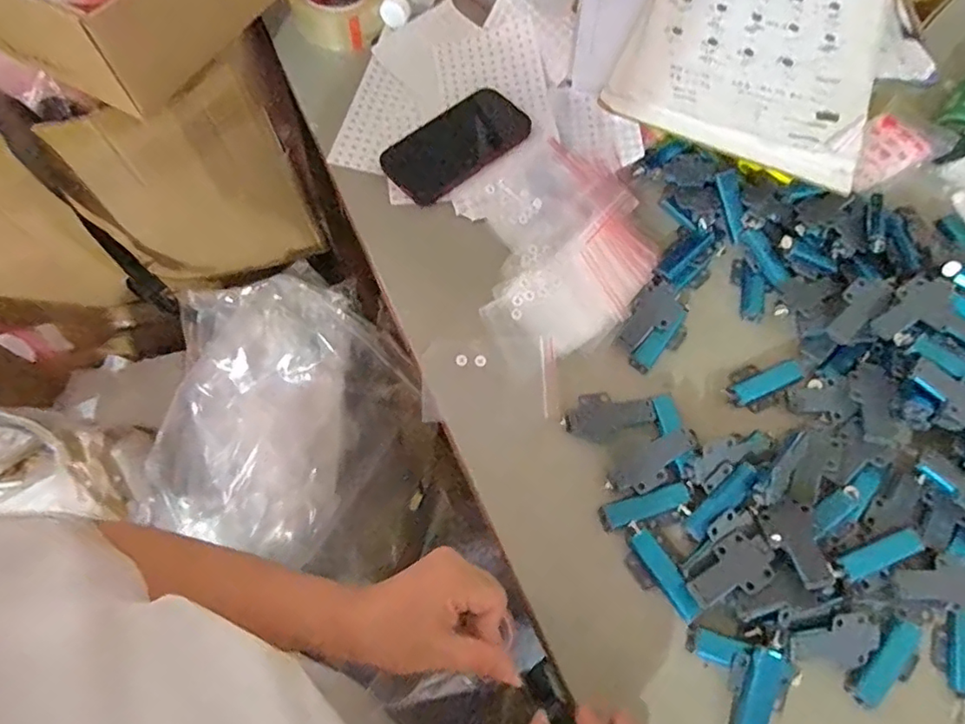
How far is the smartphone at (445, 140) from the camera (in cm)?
60.4
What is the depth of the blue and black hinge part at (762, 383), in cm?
52.3
